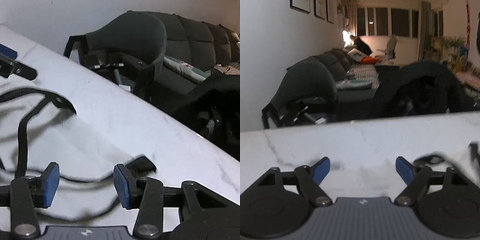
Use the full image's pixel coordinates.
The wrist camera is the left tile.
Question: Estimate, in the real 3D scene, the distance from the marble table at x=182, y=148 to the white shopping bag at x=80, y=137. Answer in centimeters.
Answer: 14.6 cm

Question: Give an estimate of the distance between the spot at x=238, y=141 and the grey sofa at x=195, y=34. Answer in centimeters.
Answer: 146.2 cm

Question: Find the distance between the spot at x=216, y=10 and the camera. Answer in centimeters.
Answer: 219.8 cm

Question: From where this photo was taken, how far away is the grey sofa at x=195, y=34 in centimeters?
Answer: 169.5 cm

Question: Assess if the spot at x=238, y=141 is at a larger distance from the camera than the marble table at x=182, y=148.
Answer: Yes

